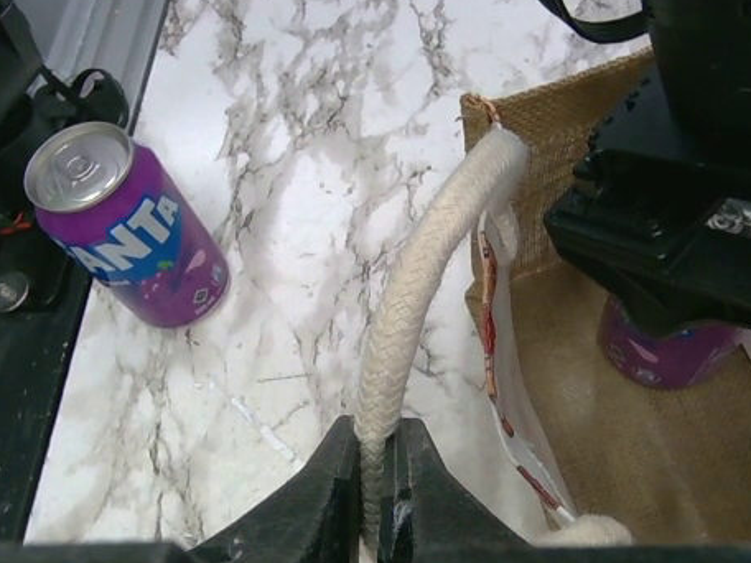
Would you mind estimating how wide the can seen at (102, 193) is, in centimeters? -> That'd be about 6.1 centimeters.
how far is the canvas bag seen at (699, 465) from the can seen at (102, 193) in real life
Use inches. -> 12.3 inches or so.
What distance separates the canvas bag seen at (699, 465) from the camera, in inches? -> Around 12.6 inches.
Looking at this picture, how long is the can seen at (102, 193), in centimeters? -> Best guess, 12.0 centimeters.
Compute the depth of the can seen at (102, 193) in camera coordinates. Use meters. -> About 0.296 meters.
